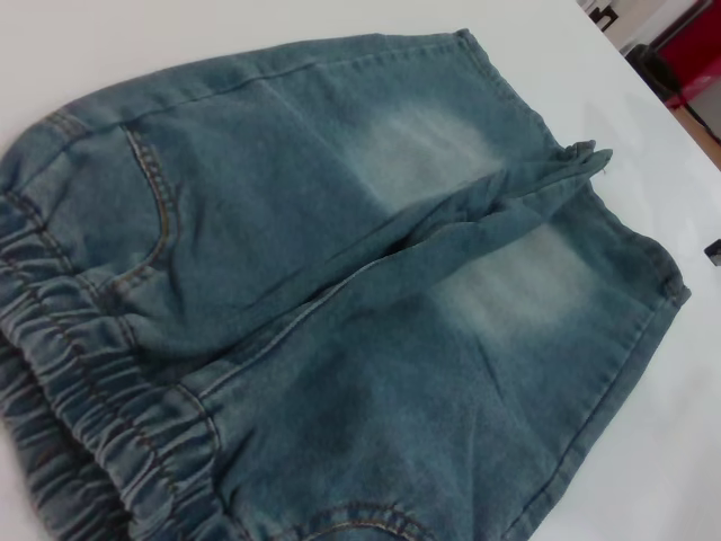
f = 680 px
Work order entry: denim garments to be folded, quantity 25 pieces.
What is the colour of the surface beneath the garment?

White

What distance is the shorts at pixel [339, 283] from the camera at? In millimetres, please. Leave out the unit.

344

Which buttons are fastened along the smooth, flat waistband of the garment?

The waistband is not smooth and flat; it is gathered and elasticated, with no buttons visible.

What distance separates the spot at pixel [554, 141] from the camera? In millimetres, please. Leave out the unit.

605

I'm checking: the spot at pixel [283, 425] further than 200mm from the camera? Write 1 for yes and 0 for no.

1

does the waistband at pixel [79, 384] exceed 100mm in distance from the camera
Write 1 for yes and 0 for no.

1

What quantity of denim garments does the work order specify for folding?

The work order specifies 25 pieces.

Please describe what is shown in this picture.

A denim garment with an elasticated waistband and faded patches on its legs lies on a white surface.

